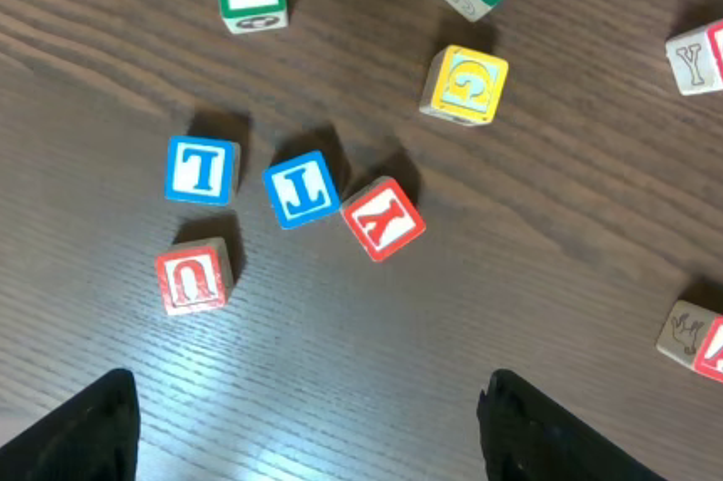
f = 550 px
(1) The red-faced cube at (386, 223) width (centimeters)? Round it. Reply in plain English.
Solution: My estimate is 3 cm.
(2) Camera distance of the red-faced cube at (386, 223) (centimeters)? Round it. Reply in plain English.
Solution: It's about 26 cm away.
